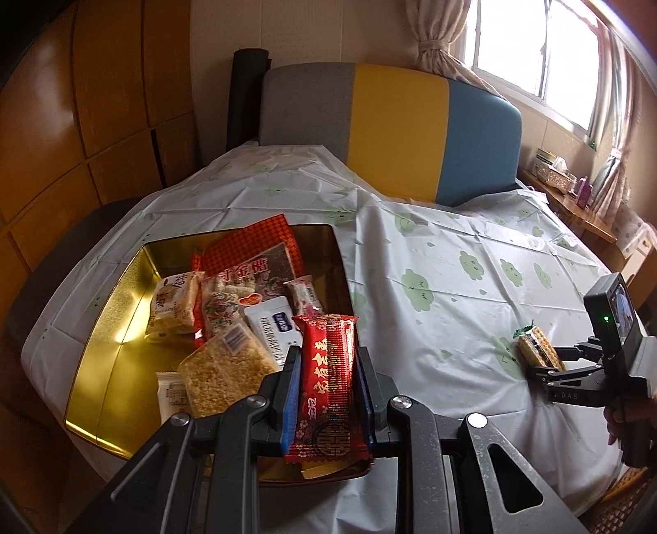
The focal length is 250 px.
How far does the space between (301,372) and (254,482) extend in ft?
0.189

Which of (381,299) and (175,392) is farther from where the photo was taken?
(381,299)

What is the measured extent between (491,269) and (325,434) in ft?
1.278

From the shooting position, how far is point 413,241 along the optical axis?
0.379m

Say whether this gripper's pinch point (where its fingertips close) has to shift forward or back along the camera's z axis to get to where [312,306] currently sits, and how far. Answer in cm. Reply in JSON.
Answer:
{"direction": "forward", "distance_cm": 11.0}

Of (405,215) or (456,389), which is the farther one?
(405,215)

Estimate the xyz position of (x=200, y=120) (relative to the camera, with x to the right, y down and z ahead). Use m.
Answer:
(-0.710, -0.937, 1.059)

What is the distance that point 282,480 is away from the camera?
5.94 inches

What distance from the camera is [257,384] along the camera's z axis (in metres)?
0.156

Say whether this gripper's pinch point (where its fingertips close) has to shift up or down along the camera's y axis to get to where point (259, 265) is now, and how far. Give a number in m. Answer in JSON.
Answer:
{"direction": "up", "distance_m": 0.060}

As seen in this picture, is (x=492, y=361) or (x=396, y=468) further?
(x=492, y=361)

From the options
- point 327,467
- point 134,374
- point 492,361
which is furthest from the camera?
point 492,361

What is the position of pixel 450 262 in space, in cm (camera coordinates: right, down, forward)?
(19.0, -3.8, 35.4)

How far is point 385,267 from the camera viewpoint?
0.317 metres

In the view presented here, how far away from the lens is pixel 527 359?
23.1 cm

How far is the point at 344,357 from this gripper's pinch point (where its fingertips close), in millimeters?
24

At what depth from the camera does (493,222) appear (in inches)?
28.50

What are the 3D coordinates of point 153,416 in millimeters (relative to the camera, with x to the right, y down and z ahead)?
(-168, 125, 178)

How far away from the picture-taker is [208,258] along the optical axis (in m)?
0.304

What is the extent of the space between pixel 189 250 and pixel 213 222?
0.402ft

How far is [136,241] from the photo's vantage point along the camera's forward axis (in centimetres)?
38.0

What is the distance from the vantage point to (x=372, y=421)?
0.070m

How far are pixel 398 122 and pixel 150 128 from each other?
1.054 m

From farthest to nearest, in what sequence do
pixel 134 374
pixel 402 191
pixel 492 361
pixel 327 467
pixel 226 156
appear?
1. pixel 402 191
2. pixel 226 156
3. pixel 492 361
4. pixel 134 374
5. pixel 327 467

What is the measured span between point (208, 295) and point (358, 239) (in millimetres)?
222

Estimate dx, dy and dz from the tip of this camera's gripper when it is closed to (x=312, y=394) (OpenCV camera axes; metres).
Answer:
(-0.006, 0.009, -0.035)

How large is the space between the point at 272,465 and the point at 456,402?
0.573 feet
